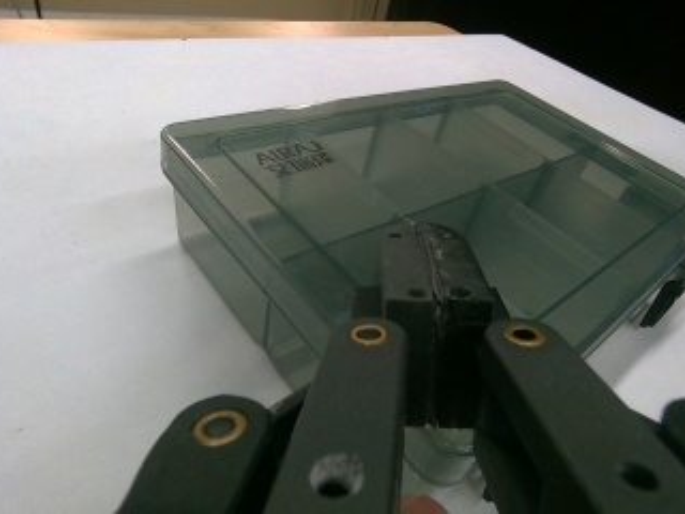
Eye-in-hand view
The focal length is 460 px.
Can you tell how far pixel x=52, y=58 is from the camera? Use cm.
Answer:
27.4 cm
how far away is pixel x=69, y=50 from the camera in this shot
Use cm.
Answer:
28.6 cm
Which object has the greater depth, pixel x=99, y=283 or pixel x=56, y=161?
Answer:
pixel x=56, y=161
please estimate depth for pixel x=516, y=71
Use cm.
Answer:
44.1 cm
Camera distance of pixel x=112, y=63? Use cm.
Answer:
28.5 cm
